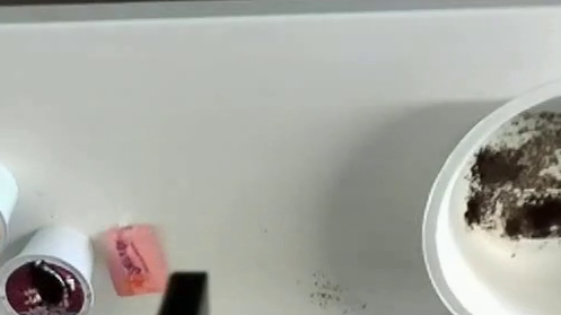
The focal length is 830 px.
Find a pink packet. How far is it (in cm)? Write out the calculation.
Pixel: (129, 242)
Opposite edges: (109, 266), (163, 255)
Size in the image = sqrt((163 - 109)^2 + (266 - 255)^2) = 55 px
Real size ≈ 3.1 cm
Distance from the camera = focal length * real size / size in the image = 830 * 3.1 / 55 = 46.8 cm
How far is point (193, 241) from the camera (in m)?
0.469
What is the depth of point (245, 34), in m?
0.413
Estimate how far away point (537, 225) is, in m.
0.461
